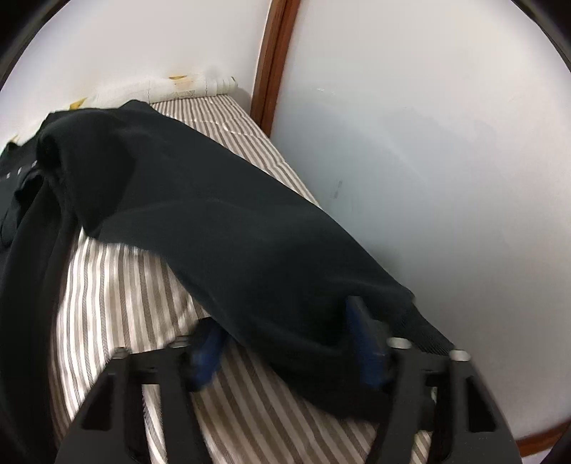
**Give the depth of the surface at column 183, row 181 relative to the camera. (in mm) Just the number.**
142

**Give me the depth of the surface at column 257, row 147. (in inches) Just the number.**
10.2

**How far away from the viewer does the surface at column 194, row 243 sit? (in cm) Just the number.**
11.0

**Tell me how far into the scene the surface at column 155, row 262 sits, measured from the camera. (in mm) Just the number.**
129

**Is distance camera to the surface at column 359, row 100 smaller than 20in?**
Yes.

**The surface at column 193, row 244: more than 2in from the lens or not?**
Yes.

